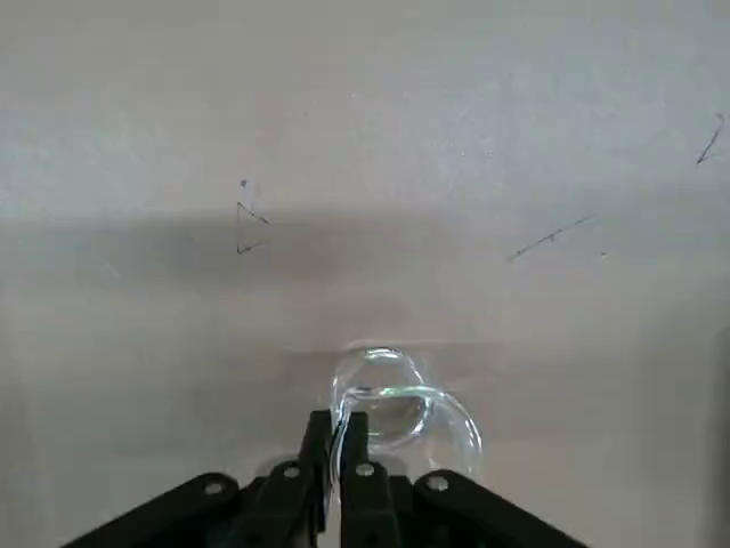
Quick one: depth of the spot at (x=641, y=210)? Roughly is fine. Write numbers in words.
Nineteen centimetres

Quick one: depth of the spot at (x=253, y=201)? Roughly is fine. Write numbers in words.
Nineteen centimetres

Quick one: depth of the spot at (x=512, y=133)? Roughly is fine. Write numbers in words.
Eighteen centimetres

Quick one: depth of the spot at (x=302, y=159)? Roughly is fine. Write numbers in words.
Eighteen centimetres

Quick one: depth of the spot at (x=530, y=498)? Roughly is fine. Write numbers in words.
Twenty-one centimetres

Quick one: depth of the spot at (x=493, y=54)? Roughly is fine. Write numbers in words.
Seventeen centimetres

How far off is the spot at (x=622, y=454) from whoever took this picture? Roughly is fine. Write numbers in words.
Twenty-one centimetres

